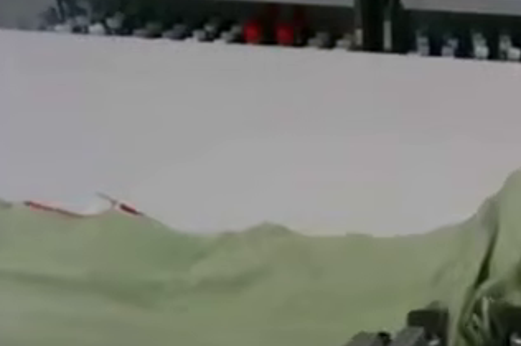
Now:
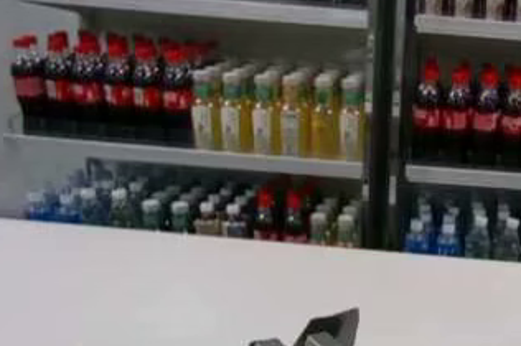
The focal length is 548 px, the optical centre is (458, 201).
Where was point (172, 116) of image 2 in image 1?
out of view
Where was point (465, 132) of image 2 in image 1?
out of view
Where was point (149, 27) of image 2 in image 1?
out of view
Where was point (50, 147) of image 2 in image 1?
out of view
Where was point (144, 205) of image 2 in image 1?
hidden
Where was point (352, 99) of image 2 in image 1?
out of view
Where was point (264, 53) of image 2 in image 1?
out of view
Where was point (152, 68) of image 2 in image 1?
out of view
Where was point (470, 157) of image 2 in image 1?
out of view
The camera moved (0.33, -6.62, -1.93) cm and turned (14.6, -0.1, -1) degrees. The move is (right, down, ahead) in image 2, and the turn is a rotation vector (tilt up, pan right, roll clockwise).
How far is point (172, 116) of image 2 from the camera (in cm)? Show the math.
In image 1: out of view, so can't triangulate
Depth by eye ≈ 135.2 cm
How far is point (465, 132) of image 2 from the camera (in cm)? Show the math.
In image 1: out of view, so can't triangulate
Depth by eye ≈ 136.3 cm
